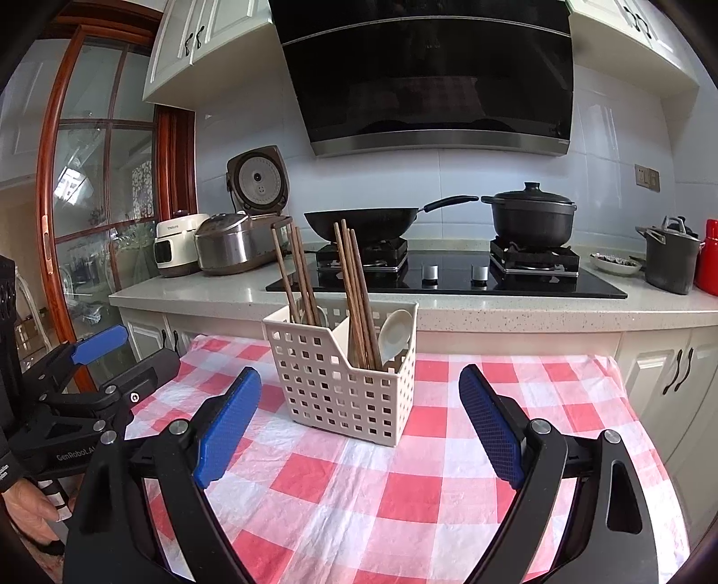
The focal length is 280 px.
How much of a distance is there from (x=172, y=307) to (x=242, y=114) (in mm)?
949

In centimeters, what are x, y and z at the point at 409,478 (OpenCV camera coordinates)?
(5.1, 18.6, 23.8)

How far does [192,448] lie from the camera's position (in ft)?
0.22

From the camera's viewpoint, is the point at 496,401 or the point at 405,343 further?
the point at 405,343

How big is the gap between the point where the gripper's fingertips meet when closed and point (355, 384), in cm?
14.6

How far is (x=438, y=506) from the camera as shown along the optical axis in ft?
0.65

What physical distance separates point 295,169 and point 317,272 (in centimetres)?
59.1

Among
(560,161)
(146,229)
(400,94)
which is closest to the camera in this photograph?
(400,94)

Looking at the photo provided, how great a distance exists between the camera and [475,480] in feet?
0.72

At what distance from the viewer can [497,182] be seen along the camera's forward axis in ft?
2.79

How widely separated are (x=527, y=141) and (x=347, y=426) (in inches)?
37.70

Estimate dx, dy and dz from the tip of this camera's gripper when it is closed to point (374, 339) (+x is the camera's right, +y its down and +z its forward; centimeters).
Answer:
(1.4, 0.9, 16.7)

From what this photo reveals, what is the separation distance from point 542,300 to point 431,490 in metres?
0.38

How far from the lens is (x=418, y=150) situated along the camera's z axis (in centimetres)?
88.8

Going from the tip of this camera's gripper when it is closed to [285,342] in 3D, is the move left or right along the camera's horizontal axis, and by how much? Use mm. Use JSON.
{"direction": "left", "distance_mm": 80}

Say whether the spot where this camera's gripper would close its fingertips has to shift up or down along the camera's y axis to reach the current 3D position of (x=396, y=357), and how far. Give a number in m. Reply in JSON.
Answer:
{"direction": "down", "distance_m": 0.032}

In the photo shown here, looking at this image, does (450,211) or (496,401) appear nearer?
(496,401)

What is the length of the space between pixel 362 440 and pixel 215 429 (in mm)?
259

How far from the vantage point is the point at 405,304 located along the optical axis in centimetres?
30.2

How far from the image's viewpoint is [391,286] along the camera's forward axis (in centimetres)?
55.8

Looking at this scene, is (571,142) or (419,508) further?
(571,142)

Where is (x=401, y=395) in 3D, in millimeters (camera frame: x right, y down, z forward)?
(42, 100, 268)

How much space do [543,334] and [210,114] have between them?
158.9 cm

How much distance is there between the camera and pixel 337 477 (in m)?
0.25

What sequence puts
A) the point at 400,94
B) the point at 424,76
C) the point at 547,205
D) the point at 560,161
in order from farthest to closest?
the point at 560,161 → the point at 400,94 → the point at 424,76 → the point at 547,205

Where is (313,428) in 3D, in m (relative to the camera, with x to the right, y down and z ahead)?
(-0.059, 0.166, 0.321)

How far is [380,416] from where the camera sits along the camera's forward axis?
0.27 metres
